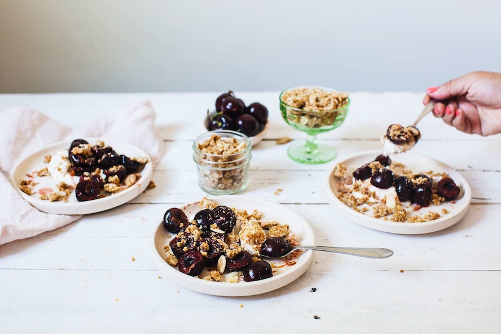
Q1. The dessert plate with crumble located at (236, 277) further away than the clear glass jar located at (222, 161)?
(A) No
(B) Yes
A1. (A) No

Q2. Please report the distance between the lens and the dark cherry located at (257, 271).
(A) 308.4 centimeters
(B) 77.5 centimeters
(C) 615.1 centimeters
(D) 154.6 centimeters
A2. (B) 77.5 centimeters

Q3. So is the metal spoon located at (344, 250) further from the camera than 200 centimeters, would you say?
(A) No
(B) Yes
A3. (A) No

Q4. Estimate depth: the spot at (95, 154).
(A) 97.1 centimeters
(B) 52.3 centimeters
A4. (A) 97.1 centimeters

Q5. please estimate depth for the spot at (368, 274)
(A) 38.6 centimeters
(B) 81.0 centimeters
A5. (B) 81.0 centimeters

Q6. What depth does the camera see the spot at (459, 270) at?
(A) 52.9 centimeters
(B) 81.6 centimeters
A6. (B) 81.6 centimeters

